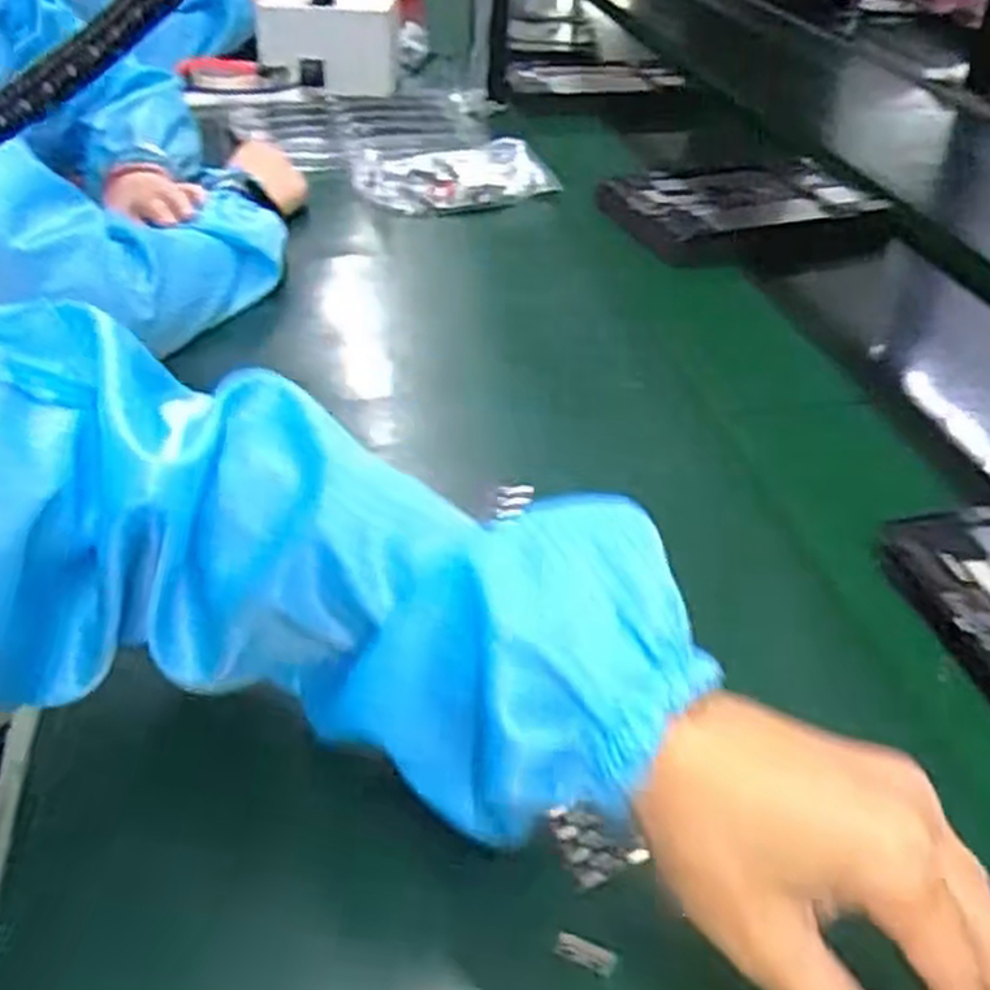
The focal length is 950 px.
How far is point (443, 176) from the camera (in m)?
0.881
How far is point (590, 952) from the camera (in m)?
0.330
